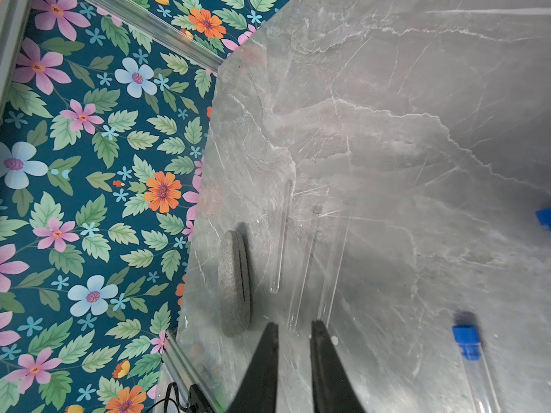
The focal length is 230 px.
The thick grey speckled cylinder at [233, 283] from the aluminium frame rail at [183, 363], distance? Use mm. 313
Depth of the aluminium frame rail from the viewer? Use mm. 533
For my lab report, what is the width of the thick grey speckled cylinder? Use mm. 54
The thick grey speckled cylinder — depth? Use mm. 375
